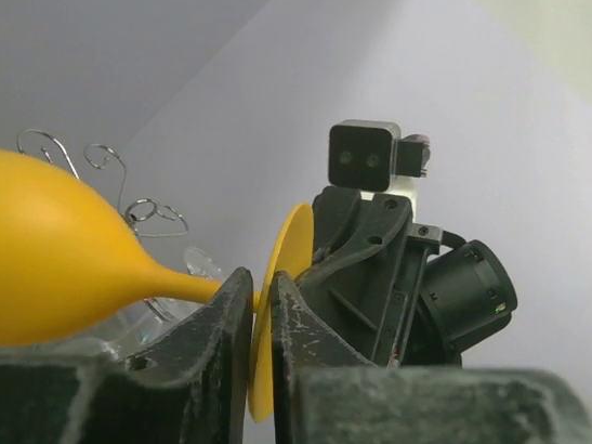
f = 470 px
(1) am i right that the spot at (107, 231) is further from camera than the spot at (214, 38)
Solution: No
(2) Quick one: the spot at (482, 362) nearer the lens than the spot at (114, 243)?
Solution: No
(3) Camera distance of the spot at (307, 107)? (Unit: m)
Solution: 0.874 m
